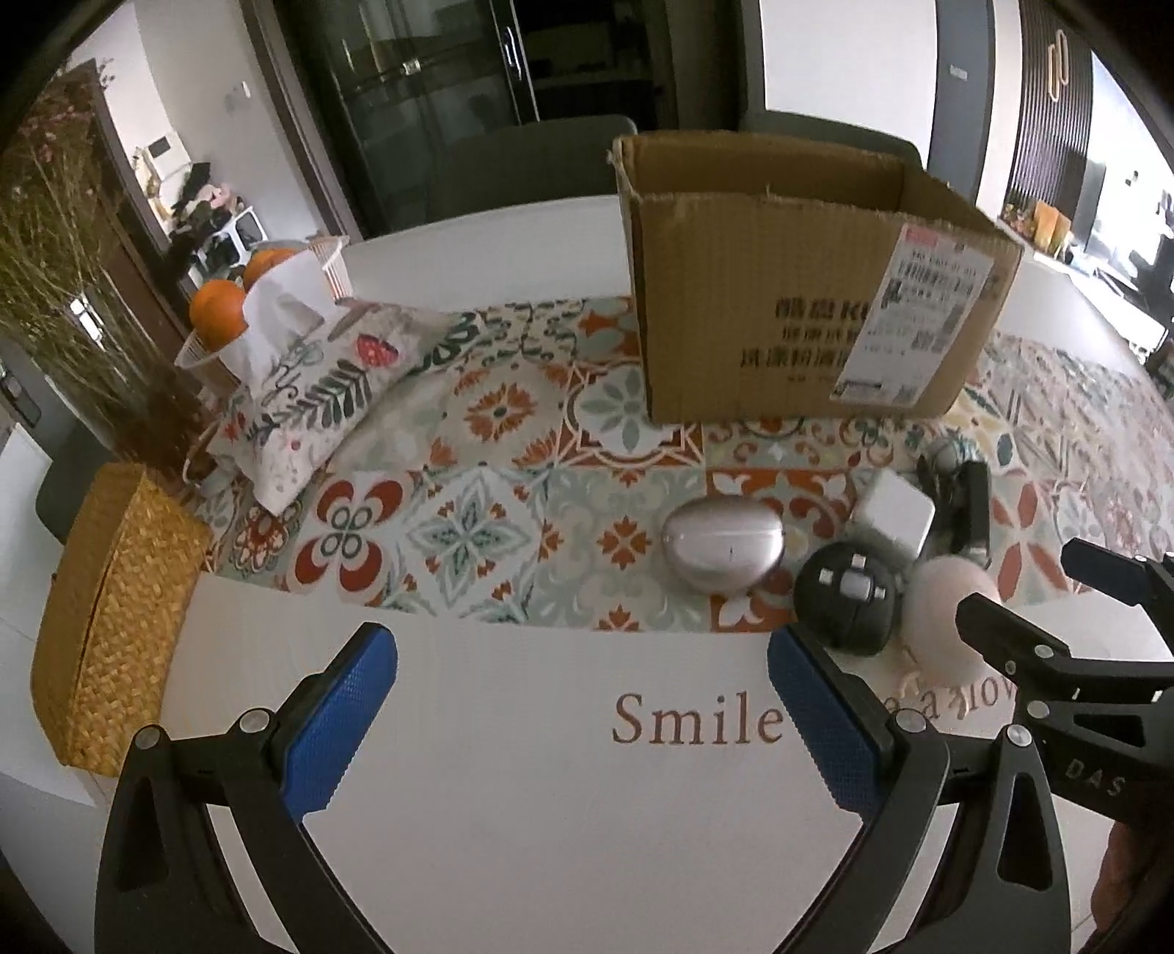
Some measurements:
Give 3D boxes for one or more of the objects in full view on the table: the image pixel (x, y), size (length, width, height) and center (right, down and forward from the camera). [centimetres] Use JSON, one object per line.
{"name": "white cube", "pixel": [893, 517], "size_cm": [4.8, 4.5, 3.0], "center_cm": [16.7, 2.5, 21.0]}

